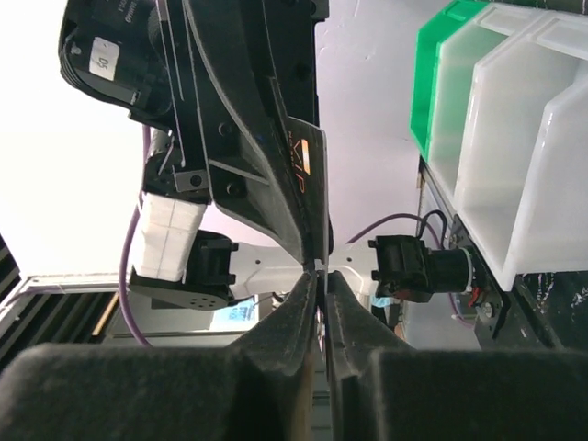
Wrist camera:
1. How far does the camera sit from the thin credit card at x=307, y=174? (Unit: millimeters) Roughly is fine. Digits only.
150
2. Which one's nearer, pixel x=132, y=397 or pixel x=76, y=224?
pixel x=132, y=397
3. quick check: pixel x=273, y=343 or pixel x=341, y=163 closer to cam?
pixel x=273, y=343
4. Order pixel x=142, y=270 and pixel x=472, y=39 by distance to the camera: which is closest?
pixel x=472, y=39
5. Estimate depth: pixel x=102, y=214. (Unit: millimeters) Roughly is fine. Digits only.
858
